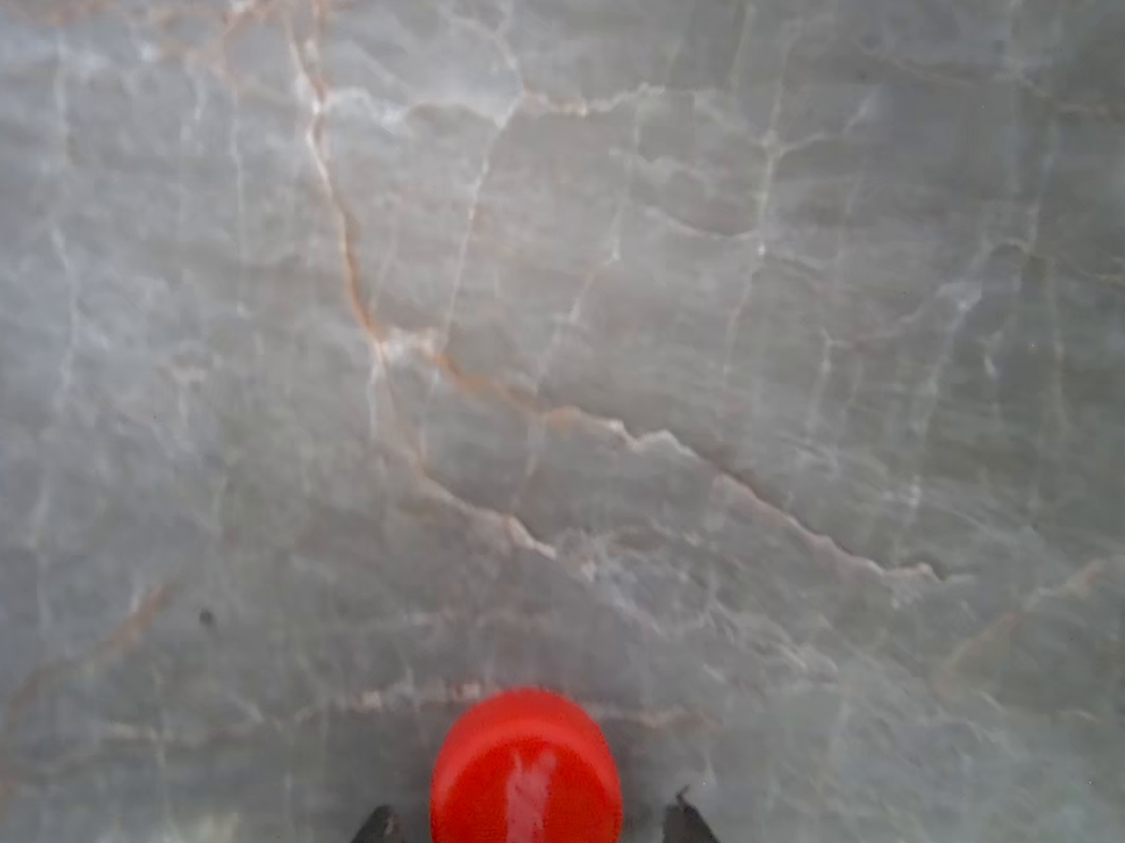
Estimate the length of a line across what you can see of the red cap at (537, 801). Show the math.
Real span ~ 2.8 cm
Edges: (431, 801), (621, 801)
Span in the image = 621 - 431 = 190 px
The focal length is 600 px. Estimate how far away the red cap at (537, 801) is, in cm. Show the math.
Distance = focal length * real span / span in the image = 600 * 2.8 / 190 = 8.8 cm
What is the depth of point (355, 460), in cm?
9.4
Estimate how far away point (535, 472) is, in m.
0.095
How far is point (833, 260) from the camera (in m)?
0.095
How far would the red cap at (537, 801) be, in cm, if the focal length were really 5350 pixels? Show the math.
Distance = focal length * real span / span in the image = 5350 * 2.8 / 190 = 78.8 cm
